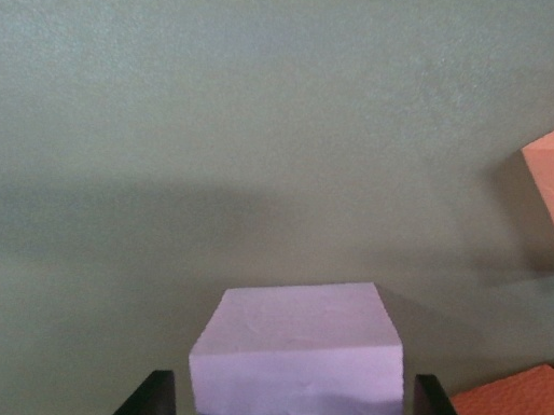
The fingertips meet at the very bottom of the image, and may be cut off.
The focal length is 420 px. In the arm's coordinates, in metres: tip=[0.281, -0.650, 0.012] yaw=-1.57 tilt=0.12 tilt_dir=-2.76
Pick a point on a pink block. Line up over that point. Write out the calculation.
Pink block: at (298, 369)
Going straight down, the gripper lands at: (295, 396)
Error right in the picture: about 0.003 m
Error up in the picture: about 0.034 m
Picture right, in the arm's axes = (cos(yaw), sin(yaw)) = (cos(-1.57), sin(-1.57)) = (0.001, -1.000)
Picture up, in the arm's axes = (-sin(yaw), cos(yaw)) = (1.000, 0.001)
Move = error right * picture right + error up * picture up = 0.003 * (0.001, -1.000) + 0.034 * (1.000, 0.001) = (0.034, -0.003) m
New position = tip + move = (0.281, -0.650) + (0.034, -0.003) = (0.315, -0.653) m
Distance to move = sqrt(0.034^2 + (-0.003)^2) = 0.034 m
Lined up before the move (within 0.02 m)? 0.034 >= 0.02, so no
